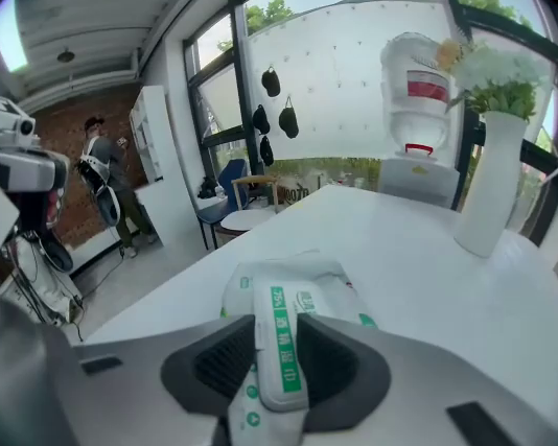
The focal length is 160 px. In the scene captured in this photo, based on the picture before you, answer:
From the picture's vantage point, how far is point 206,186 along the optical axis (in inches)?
77.91

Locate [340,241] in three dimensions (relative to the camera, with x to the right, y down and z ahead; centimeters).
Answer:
(10.3, 3.1, 25.4)

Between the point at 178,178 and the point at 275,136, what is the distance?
1.300 m

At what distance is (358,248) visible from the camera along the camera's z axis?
23.4cm

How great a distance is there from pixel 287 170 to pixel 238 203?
0.570 metres

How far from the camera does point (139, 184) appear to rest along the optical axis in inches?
79.82

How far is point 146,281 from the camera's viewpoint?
3.885 ft

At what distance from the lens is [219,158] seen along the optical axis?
1.960 m

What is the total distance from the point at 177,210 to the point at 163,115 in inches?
46.63

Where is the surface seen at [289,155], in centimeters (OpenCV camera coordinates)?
(10.2, -62.1, 138.8)

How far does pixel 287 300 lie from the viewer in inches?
4.85

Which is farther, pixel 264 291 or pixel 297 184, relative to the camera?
pixel 297 184

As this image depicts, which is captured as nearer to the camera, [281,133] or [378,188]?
[378,188]

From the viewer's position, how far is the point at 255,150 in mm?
1508

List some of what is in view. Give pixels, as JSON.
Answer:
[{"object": "lid", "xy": [277, 346]}]

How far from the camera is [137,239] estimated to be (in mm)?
1976

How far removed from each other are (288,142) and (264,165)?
36.3 centimetres

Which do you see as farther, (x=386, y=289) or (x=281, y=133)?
(x=281, y=133)
